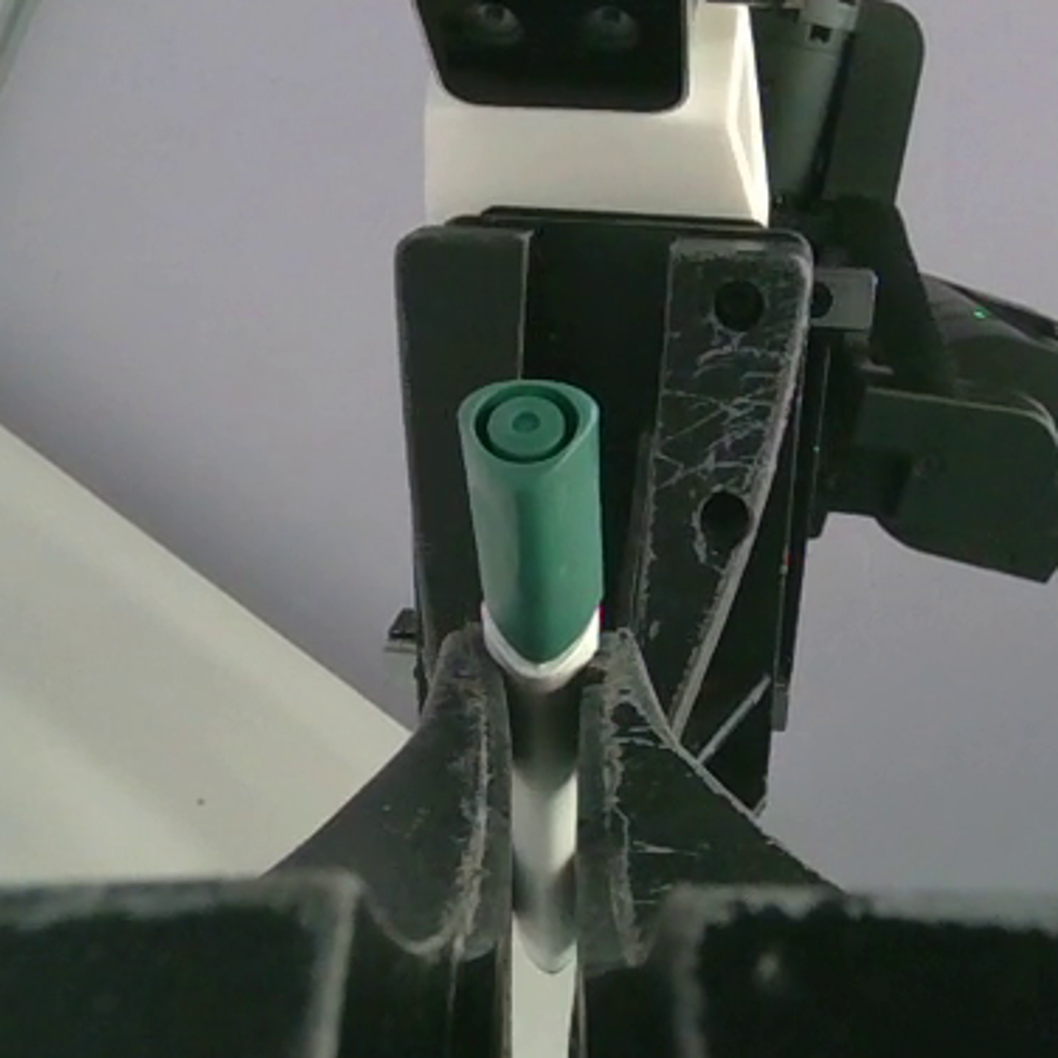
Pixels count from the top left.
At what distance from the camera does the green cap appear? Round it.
11cm
